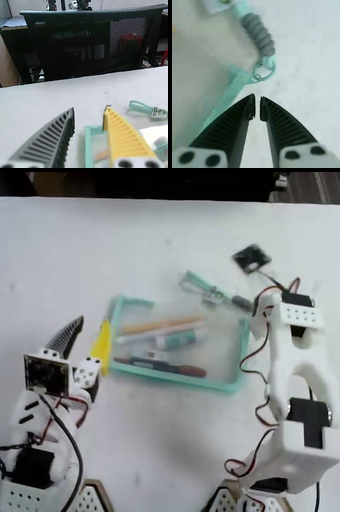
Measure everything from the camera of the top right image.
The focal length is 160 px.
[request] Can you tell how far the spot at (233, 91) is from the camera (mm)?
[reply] 159 mm, roughly.
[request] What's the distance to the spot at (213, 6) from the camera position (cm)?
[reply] The depth is 14.8 cm.
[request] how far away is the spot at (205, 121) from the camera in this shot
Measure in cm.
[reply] That's 15.9 cm.
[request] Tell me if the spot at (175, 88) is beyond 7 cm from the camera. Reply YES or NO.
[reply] YES.
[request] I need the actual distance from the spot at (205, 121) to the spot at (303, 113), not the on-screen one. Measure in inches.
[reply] Roughly 4.0 in.
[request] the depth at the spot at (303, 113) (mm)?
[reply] Depth: 172 mm.
